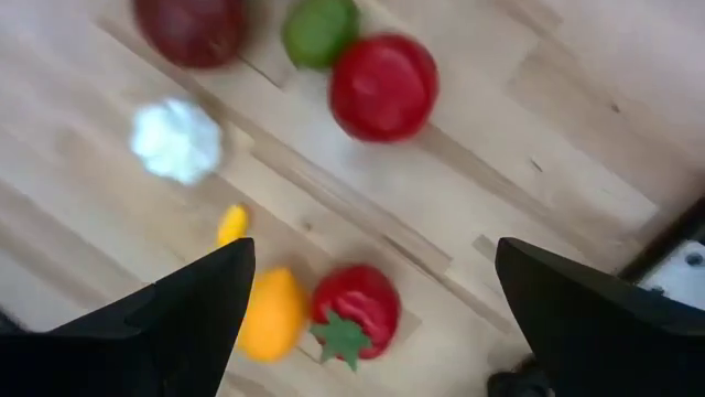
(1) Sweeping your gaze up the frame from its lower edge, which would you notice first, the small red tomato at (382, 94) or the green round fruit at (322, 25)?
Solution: the small red tomato
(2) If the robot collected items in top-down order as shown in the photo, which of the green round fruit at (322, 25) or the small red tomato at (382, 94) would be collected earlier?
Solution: the green round fruit
